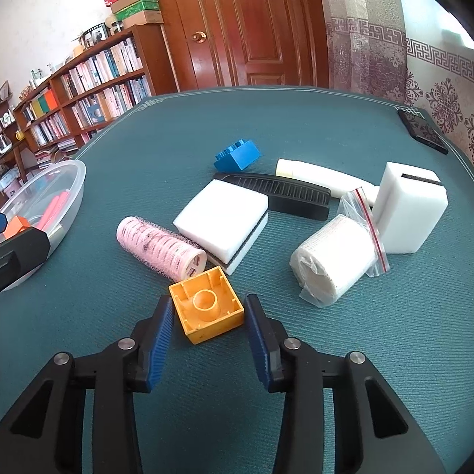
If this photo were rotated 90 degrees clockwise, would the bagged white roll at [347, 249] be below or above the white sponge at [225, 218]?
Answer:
Below
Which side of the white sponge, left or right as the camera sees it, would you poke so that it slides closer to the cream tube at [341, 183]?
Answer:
Left
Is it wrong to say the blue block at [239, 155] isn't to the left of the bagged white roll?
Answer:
Yes
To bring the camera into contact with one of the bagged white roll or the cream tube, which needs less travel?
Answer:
The bagged white roll
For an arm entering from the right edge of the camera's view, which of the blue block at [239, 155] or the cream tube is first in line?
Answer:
The cream tube
